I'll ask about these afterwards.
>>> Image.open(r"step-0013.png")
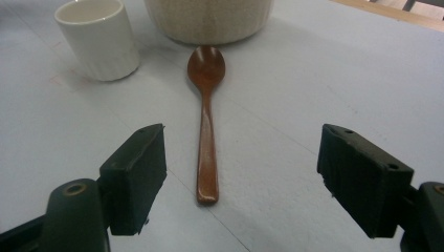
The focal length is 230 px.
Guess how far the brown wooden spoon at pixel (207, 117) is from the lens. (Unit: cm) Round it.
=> Around 21 centimeters
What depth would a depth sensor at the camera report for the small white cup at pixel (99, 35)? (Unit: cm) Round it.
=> Around 21 centimeters
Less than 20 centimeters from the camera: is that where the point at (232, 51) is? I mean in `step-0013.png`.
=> Nope
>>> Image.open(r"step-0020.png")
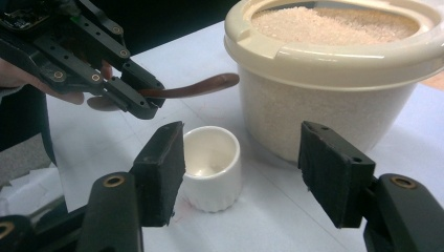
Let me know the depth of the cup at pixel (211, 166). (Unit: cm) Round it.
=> Around 27 centimeters
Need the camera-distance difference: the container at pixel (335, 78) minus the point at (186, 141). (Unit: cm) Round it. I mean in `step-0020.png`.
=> Around -7 centimeters
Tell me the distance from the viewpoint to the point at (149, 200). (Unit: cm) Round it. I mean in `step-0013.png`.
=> Around 8 centimeters
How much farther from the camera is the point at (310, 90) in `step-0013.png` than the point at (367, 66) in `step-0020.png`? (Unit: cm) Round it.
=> 9 centimeters
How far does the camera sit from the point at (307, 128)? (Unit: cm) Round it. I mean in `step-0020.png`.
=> Around 9 centimeters
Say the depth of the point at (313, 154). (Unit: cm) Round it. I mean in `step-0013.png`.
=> Around 19 centimeters
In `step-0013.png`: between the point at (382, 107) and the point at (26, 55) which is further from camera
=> The point at (26, 55)
